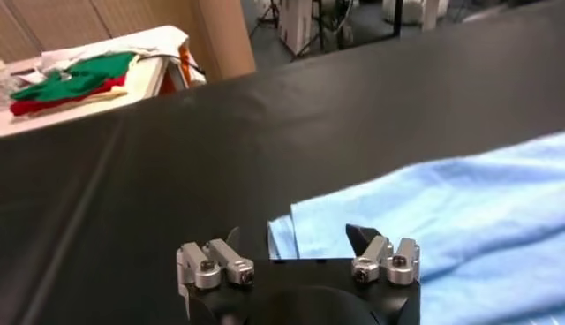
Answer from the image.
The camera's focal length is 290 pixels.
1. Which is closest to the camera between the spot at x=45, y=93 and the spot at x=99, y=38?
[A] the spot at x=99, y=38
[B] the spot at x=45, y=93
B
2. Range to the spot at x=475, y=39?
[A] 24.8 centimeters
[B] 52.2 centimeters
B
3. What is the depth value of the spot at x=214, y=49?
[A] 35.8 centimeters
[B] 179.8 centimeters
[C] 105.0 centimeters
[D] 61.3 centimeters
B
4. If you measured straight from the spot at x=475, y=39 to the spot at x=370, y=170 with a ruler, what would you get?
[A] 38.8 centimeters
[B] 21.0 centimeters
A
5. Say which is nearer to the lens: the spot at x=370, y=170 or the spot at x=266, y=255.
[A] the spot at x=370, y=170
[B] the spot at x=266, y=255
B
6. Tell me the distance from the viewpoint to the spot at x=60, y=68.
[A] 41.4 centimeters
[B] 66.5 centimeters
B
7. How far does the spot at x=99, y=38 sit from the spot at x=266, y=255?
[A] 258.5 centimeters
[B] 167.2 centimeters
B
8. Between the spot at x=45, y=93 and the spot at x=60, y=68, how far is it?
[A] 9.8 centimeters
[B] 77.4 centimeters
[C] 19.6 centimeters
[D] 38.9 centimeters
A
